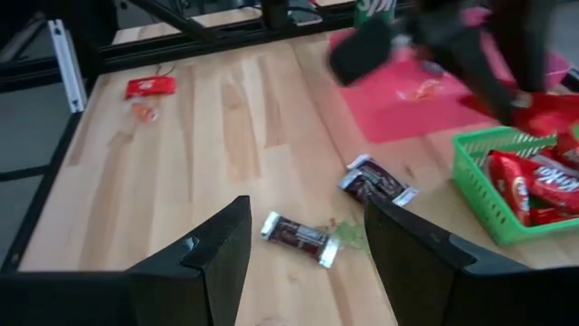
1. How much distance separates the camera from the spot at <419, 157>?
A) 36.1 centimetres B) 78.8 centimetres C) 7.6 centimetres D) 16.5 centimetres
A
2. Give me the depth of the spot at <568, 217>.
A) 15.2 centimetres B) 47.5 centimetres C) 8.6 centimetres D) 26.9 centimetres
D
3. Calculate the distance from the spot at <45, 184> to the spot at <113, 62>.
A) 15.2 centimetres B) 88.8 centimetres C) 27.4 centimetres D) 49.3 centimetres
C
